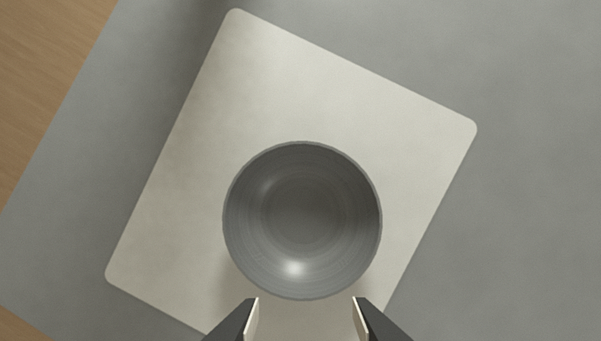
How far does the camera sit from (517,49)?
32.4cm

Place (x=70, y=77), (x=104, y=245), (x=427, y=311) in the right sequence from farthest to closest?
(x=70, y=77)
(x=104, y=245)
(x=427, y=311)

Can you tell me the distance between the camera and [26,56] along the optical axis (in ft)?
3.968

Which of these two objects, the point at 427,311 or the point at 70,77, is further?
the point at 70,77

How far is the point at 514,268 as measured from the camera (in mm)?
325

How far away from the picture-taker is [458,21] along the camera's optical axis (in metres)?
0.328

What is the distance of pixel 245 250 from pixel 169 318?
0.456 feet

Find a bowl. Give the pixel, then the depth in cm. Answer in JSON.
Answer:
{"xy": [302, 221], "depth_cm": 33.4}

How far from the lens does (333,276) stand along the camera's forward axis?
308 mm

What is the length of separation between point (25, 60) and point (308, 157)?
150.7 centimetres

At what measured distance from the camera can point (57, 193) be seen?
35.7 centimetres

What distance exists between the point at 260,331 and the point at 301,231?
5.00 inches

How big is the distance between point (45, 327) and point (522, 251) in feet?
1.867

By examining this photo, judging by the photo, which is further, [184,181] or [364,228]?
[184,181]

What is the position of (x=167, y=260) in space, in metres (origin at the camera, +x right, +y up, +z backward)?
(-0.157, -0.106, -0.347)

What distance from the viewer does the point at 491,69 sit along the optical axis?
12.84 inches

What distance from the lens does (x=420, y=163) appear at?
1.081 feet

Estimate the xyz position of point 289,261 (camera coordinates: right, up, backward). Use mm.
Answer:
(-12, -101, -327)
